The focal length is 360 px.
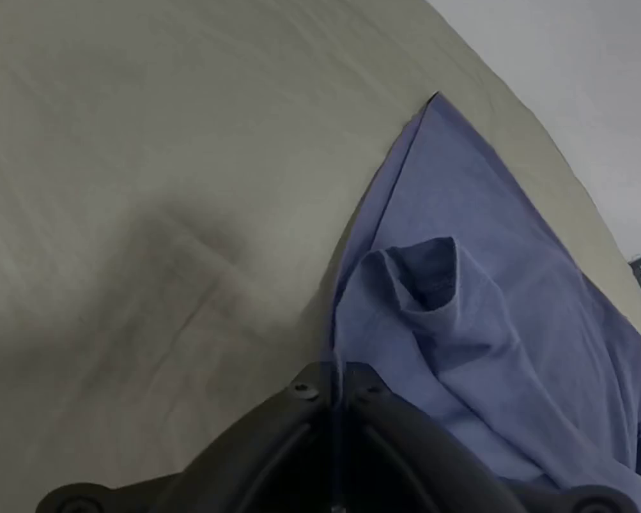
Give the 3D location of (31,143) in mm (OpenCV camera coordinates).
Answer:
(-108, -37, 102)

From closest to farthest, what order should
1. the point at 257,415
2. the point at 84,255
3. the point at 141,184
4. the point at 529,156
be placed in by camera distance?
1. the point at 257,415
2. the point at 84,255
3. the point at 141,184
4. the point at 529,156

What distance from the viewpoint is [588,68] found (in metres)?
0.660

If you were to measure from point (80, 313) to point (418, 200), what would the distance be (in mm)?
192

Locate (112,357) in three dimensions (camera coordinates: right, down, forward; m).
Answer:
(-0.064, 0.033, 0.100)

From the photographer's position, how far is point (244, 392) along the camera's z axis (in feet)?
0.395

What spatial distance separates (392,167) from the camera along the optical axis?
0.727ft

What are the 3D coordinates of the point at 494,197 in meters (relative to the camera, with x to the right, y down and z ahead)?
(0.148, -0.048, 0.282)

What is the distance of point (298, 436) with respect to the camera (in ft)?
0.253

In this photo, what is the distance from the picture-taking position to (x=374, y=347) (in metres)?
0.156

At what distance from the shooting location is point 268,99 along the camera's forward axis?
18.3 centimetres

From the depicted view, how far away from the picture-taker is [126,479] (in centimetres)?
8.7

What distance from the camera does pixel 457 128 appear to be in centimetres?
29.6

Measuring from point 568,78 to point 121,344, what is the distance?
3.385 ft

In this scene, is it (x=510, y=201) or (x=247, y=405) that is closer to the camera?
(x=247, y=405)

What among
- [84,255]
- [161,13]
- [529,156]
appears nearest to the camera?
[84,255]

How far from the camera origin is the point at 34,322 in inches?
3.48

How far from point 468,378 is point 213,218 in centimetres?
14.5

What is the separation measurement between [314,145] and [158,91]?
86 millimetres

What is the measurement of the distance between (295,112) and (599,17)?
3.020 ft

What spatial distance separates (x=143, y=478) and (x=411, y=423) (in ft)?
0.265

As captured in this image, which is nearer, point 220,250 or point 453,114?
point 220,250

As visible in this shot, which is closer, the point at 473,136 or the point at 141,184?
the point at 141,184
